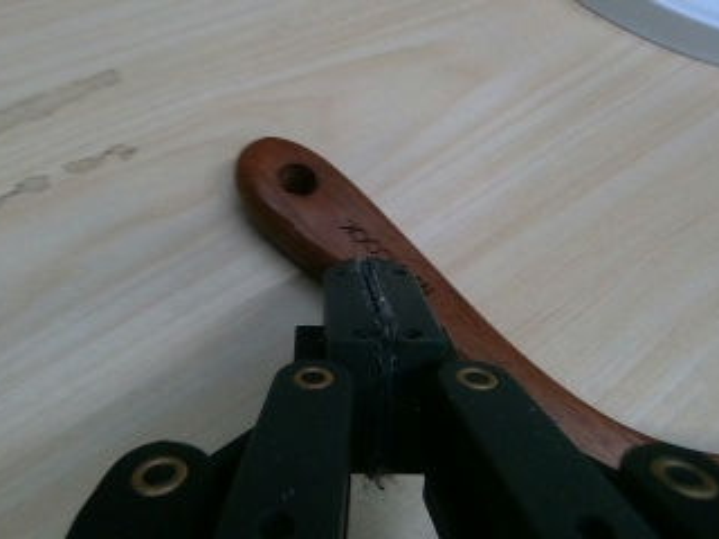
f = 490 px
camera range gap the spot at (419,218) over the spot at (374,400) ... 0.058 meters
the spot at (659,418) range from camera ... 0.127 meters
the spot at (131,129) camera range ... 0.128 meters
